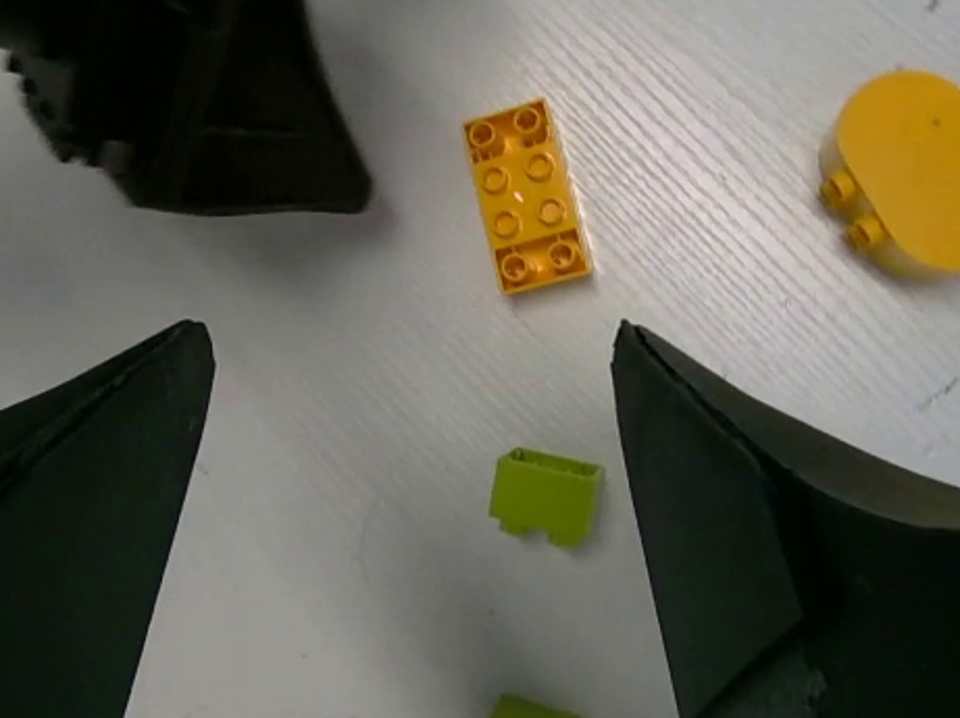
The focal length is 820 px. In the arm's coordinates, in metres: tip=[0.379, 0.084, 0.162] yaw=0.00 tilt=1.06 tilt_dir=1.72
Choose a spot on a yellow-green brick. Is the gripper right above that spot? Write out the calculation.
Yellow-green brick: pixel (544, 492)
Spot straight below the gripper: (534, 364)
Gap right in the image ≈ 0.008 m
Gap up in the image ≈ -0.041 m
Image right, in the arm's axes = (cos(yaw), sin(yaw)) = (cos(0.00), sin(0.00)) = (1.000, 0.000)
Image up, in the arm's axes = (-sin(yaw), cos(yaw)) = (0.000, 1.000)
Move = gap right · image right + gap up · image up = 0.008 · (1.000, 0.000) + (-0.041) · (0.000, 1.000) = (0.008, -0.041) m
Target = tip + move = (0.379, 0.084) + (0.008, -0.041) = (0.387, 0.043) m
Distance to move = √(0.008² + (-0.041)²) = 0.042 m
Lined up (within 0.02 m)? 0.042 ≥ 0.02, so no
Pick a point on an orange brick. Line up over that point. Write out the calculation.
Orange brick: pixel (525, 198)
Spot straight below the gripper: (534, 364)
Gap right in the image ≈ 0.001 m
Gap up in the image ≈ 0.055 m
Image right, in the arm's axes = (cos(yaw), sin(yaw)) = (cos(0.00), sin(0.00)) = (1.000, 0.000)
Image up, in the arm's axes = (-sin(yaw), cos(yaw)) = (0.000, 1.000)
Move = gap right · image right + gap up · image up = 0.001 · (1.000, 0.000) + 0.055 · (0.000, 1.000) = (0.001, 0.055) m
Target = tip + move = (0.379, 0.084) + (0.001, 0.055) = (0.380, 0.139) m
Distance to move = √(0.001² + 0.055²) = 0.055 m
Lined up to begin with (within 0.02 m)? 0.055 ≥ 0.02, so no
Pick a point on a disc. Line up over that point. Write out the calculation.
Disc: pixel (925, 173)
Spot straight below the gripper: (534, 364)
Gap right in the image ≈ 0.121 m
Gap up in the image ≈ 0.054 m
Image right, in the arm's axes = (cos(yaw), sin(yaw)) = (cos(0.00), sin(0.00)) = (1.000, 0.000)
Image up, in the arm's axes = (-sin(yaw), cos(yaw)) = (0.000, 1.000)
Move = gap right · image right + gap up · image up = 0.121 · (1.000, 0.000) + 0.054 · (0.000, 1.000) = (0.121, 0.054) m
Target = tip + move = (0.379, 0.084) + (0.121, 0.054) = (0.500, 0.138) m
Distance to move = √(0.121² + 0.054²) = 0.133 m
Lined up to begin with (within 0.02 m)? 0.133 ≥ 0.02, so no
